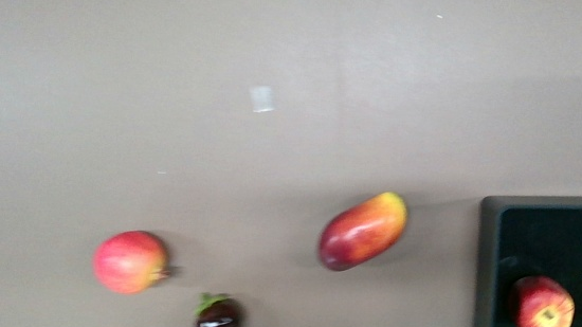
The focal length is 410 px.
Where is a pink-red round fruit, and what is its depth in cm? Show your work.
Position in the image: (130, 260)
Edges: (126, 231), (136, 293)
Apparent span = sqrt((136 - 126)^2 + (293 - 231)^2) = 63 px
Physical span ≈ 7.7 cm
Distance from the camera = focal length * physical span / apparent span = 410 * 7.7 / 63 = 50.1 cm
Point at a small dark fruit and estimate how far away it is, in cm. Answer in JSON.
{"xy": [219, 320], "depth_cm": 51.8}
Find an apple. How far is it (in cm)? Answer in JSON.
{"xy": [545, 308], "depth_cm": 47.0}
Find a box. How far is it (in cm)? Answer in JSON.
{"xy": [489, 300], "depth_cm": 44.5}
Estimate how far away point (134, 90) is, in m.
0.507
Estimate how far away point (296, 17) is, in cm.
47.7
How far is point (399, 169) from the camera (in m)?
0.507
